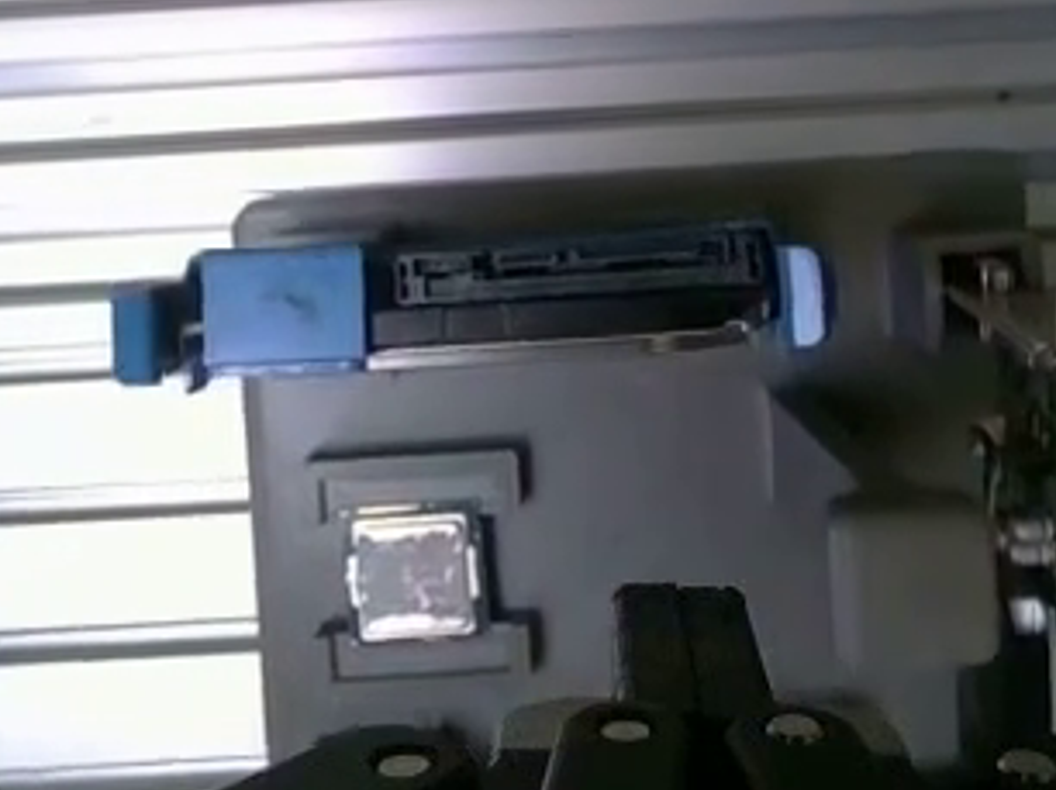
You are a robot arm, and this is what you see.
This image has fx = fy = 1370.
### How far is the square silver processor located at (x=408, y=557) from where the picture was taken in m? Digits only.
0.359

### Not the length, the width: how wide is the square silver processor located at (x=408, y=557) in m? Digits only.
0.035

